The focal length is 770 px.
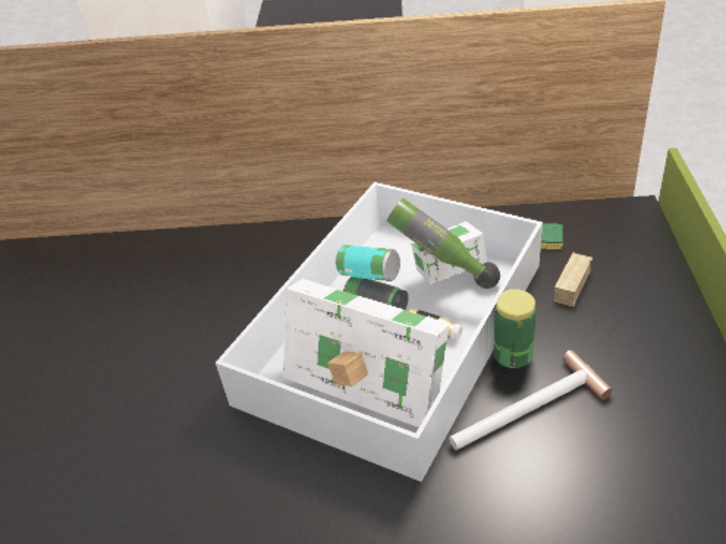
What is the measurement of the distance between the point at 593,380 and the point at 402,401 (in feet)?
1.159

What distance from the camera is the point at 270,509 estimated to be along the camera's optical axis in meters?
1.283

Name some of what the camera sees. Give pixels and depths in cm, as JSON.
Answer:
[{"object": "bottle", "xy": [434, 239], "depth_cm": 150.1}, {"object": "box", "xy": [371, 333], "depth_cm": 133.6}, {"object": "can", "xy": [368, 263], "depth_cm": 153.2}, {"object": "block", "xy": [348, 368], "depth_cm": 131.9}]

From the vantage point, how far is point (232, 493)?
4.313 feet

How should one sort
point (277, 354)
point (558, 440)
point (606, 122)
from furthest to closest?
point (606, 122)
point (277, 354)
point (558, 440)

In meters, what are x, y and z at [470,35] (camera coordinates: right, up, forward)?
(0.245, 0.541, 1.745)

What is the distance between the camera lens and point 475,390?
4.680ft

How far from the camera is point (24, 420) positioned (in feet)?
4.869

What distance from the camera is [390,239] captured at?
1.782 metres

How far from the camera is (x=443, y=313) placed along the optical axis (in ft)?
5.198

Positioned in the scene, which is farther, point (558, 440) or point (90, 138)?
point (90, 138)

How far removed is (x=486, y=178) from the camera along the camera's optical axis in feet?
6.570

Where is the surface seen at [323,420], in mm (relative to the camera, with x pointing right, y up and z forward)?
(-67, -254, 1322)

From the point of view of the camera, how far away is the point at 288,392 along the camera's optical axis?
132.1cm

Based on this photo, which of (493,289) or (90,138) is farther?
(90,138)

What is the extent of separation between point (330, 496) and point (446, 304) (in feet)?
1.623

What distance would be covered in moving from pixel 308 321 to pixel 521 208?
0.688 meters

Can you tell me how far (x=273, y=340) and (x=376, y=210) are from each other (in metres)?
0.435
